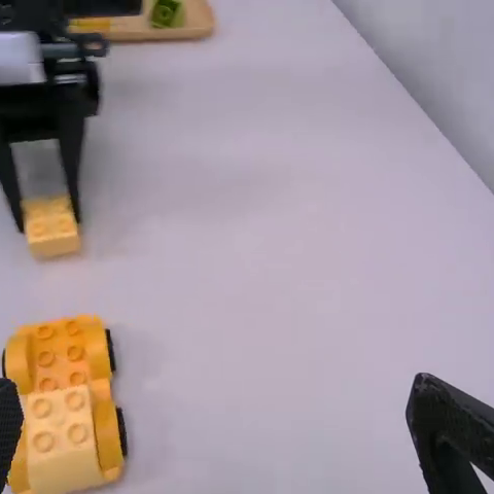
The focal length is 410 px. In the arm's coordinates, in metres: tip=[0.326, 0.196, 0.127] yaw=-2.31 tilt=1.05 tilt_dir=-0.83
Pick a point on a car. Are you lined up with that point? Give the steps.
Car: pixel (59, 362)
Going straight down, the gripper lands at: (169, 471)
Error right in the picture ≈ -0.068 m
Error up in the picture ≈ 0.053 m
Picture right, in the arm's axes = (cos(yaw), sin(yaw)) = (cos(-2.31), sin(-2.31)) = (-0.674, -0.739)
Picture up, in the arm's axes = (-sin(yaw), cos(yaw)) = (0.739, -0.674)
Move = error right · picture right + error up · picture up = -0.068 · (-0.674, -0.739) + 0.053 · (0.739, -0.674) = (0.085, 0.015) m
New position = tip + move = (0.326, 0.196) + (0.085, 0.015) = (0.411, 0.211) m
Distance to move = √(0.085² + 0.015²) = 0.086 m
Lined up (within 0.02 m)? 0.086 ≥ 0.02, so no
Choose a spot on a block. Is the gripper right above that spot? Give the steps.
Block: pixel (49, 221)
Going straight down, the gripper lands at: (169, 471)
Error right in the picture ≈ -0.092 m
Error up in the picture ≈ 0.148 m
Picture right, in the arm's axes = (cos(yaw), sin(yaw)) = (cos(-2.31), sin(-2.31)) = (-0.674, -0.739)
Picture up, in the arm's axes = (-sin(yaw), cos(yaw)) = (0.739, -0.674)
Move = error right · picture right + error up · picture up = -0.092 · (-0.674, -0.739) + 0.148 · (0.739, -0.674) = (0.171, -0.032) m
New position = tip + move = (0.326, 0.196) + (0.171, -0.032) = (0.497, 0.164) m
Distance to move = √(0.171² + (-0.032)²) = 0.174 m
Lined up (within 0.02 m)? 0.174 ≥ 0.02, so no
